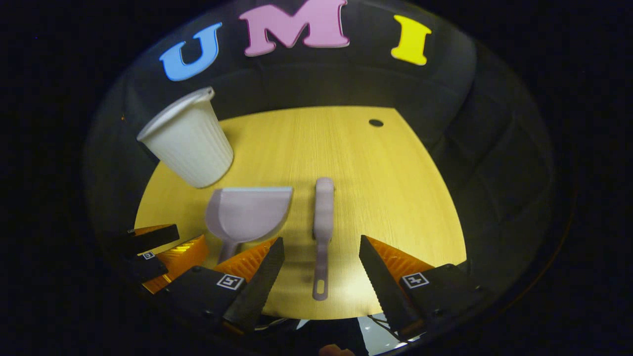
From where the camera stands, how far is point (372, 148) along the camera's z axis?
0.416m

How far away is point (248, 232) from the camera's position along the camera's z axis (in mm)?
281

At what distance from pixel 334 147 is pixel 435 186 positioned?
30.6cm

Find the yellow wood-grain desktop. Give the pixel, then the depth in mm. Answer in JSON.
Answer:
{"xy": [390, 187], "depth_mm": 339}

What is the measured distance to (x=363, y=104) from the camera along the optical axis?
0.546 meters

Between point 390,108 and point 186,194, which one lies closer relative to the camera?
point 186,194

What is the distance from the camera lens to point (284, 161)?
0.395 metres

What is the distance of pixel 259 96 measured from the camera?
0.503 m

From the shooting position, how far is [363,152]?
40.8cm

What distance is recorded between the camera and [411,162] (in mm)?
381

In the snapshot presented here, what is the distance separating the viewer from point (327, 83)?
47.0 centimetres

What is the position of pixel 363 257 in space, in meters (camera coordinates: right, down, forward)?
(0.045, 0.085, 0.134)

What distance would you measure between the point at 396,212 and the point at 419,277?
10.20 inches

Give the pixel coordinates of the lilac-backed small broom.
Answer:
(322,212)

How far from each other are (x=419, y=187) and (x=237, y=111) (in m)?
0.731

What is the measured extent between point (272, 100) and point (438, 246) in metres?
0.744

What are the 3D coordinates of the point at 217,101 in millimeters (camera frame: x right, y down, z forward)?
(-423, -388, 488)
